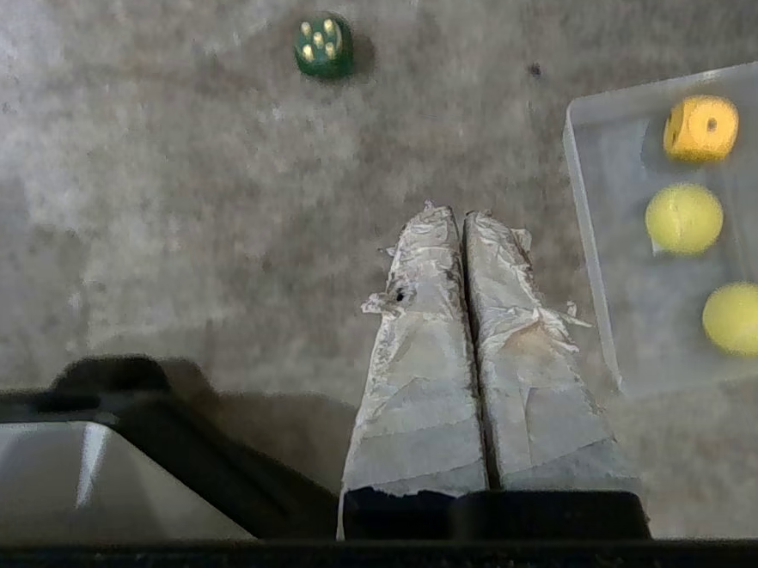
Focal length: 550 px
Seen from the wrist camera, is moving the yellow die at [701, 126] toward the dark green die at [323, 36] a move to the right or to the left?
left
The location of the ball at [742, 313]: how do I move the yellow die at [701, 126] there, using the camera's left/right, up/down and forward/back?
right by 35 millimeters, down by 170 millimeters, back by 4 millimeters
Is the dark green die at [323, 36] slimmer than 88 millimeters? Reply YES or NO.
YES
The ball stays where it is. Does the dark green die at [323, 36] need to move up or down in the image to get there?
down
